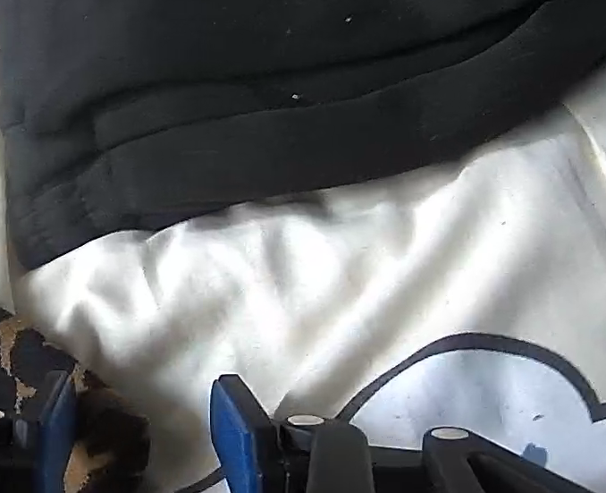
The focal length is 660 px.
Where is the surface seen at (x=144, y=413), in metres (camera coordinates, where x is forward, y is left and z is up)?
(0.176, 0.043, -0.047)

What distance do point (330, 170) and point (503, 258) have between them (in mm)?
54

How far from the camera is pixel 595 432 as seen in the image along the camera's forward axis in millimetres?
147

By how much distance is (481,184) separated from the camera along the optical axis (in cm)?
17.7

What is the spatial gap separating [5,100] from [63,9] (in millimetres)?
42

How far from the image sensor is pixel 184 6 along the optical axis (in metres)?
0.191

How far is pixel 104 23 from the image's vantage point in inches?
7.67

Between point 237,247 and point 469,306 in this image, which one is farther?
point 237,247

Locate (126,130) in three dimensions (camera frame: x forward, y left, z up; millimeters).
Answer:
(190, 52, 35)

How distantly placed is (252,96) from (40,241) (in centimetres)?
8.9

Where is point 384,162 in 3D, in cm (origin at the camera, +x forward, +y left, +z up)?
(18.4, -2.3, 2.3)

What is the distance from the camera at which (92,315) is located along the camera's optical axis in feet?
0.632

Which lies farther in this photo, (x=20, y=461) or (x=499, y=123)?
(x=499, y=123)

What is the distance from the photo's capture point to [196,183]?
0.622ft

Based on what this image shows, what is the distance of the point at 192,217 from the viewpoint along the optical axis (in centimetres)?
20.3

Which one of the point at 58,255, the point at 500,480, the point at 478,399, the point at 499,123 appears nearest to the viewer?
the point at 500,480

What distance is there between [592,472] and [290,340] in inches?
3.43

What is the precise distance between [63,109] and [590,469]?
0.590ft

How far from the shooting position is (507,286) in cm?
16.5

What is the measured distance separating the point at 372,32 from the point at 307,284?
0.074m

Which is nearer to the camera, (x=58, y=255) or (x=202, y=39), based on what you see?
(x=202, y=39)

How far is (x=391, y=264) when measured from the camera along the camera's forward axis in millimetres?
179

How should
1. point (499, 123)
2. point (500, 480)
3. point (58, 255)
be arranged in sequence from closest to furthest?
point (500, 480), point (499, 123), point (58, 255)
